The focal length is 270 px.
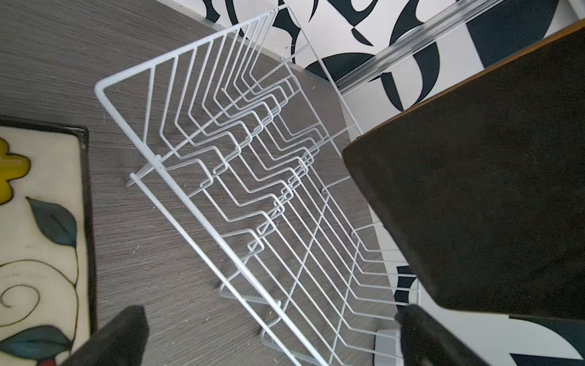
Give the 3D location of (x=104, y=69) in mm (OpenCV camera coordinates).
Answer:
(-206, -116, 269)

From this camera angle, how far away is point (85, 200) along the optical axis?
0.638ft

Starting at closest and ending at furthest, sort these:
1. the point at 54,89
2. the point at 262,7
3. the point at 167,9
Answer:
the point at 54,89 < the point at 167,9 < the point at 262,7

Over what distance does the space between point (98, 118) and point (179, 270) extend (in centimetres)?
16.9

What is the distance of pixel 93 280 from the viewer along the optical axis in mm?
185

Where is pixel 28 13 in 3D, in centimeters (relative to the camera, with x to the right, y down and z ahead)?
(-25.3, -15.1, 22.6)

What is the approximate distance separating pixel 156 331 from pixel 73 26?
0.30 meters

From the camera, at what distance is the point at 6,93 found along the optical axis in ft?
0.66

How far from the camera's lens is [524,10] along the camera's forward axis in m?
0.54

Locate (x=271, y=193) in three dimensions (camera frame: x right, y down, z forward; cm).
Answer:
(-3.2, 1.3, 39.4)

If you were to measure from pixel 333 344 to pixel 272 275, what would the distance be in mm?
148

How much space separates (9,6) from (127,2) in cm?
12.4

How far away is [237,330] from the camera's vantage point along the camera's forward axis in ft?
1.03

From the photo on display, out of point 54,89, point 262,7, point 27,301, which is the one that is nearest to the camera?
point 27,301

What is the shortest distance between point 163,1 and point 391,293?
68.2 centimetres

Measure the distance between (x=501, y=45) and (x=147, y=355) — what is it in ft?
2.47

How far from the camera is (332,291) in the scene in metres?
0.46

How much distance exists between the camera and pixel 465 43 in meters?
0.60

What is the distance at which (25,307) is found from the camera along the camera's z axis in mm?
161

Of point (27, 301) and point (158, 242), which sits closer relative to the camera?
point (27, 301)

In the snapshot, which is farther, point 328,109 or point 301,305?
point 328,109

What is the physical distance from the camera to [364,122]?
2.435 feet

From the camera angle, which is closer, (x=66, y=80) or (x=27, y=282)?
(x=27, y=282)
